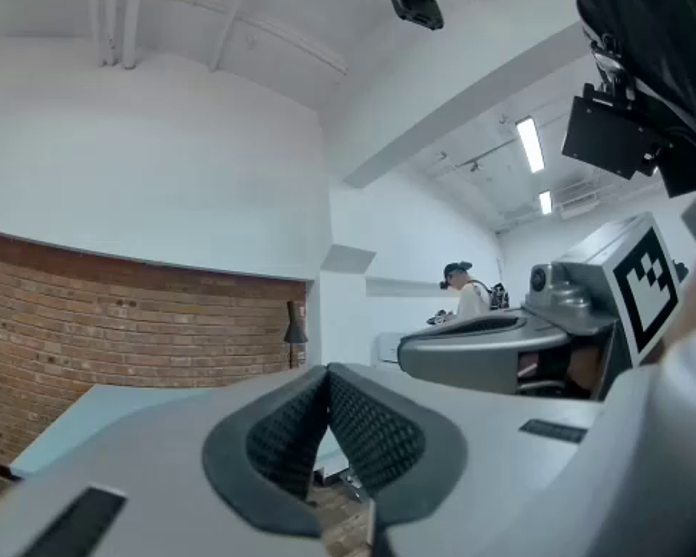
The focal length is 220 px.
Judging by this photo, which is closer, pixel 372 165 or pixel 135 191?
pixel 135 191

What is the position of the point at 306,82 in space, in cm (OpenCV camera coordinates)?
(-33.9, -176.0, 147.5)

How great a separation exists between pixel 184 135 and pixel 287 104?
1.044 meters

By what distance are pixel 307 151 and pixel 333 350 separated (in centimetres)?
157.5

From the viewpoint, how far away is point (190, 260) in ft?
3.165

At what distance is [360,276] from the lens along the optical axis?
1.668 meters

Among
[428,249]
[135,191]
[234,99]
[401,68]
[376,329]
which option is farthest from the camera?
[428,249]

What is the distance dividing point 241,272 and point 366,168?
108.3cm

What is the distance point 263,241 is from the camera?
1257 millimetres

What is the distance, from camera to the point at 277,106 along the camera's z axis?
4.857 feet

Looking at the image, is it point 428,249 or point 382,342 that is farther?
point 428,249

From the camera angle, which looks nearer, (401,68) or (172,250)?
(172,250)

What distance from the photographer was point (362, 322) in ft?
5.250

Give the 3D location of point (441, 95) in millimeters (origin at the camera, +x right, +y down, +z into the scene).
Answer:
(516, -937, 871)

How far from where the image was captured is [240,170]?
3.949ft

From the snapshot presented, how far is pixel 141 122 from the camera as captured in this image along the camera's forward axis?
77.2cm

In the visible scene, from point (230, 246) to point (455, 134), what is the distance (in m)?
2.752

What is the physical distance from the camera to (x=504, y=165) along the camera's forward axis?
2759 mm

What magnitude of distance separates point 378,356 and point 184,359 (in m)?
1.468

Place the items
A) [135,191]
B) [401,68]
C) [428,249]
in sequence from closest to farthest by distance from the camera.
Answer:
[135,191]
[401,68]
[428,249]

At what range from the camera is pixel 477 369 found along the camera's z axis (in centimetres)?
10.2

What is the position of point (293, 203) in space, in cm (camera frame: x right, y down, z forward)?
(-38.3, -53.4, 144.1)

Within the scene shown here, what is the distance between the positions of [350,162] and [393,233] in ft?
3.037
